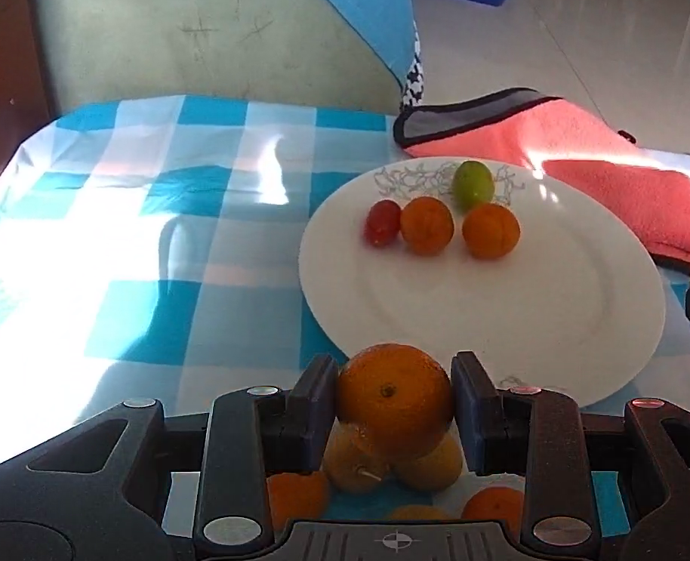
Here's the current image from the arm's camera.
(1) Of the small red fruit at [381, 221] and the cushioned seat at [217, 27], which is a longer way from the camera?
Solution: It's the cushioned seat.
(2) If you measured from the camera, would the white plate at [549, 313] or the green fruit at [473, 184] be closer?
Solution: The nearer one is the white plate.
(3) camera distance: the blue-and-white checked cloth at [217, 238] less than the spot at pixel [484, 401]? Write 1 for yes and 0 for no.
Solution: 0
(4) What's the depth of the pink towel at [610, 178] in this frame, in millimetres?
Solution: I'd say 351 millimetres.
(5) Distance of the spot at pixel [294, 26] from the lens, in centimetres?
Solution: The camera is 40.7 centimetres from the spot at pixel [294, 26].
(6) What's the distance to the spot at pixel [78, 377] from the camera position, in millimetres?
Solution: About 258 millimetres from the camera.
